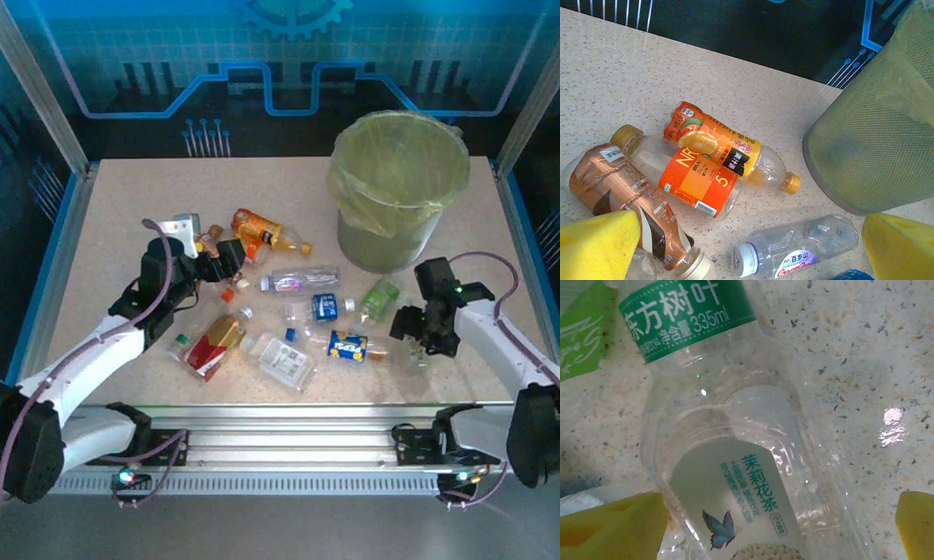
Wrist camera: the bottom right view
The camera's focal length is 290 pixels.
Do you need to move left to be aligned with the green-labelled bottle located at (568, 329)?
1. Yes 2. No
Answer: 1
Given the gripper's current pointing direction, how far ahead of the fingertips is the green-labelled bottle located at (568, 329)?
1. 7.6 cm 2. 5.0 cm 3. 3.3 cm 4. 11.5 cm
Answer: 3
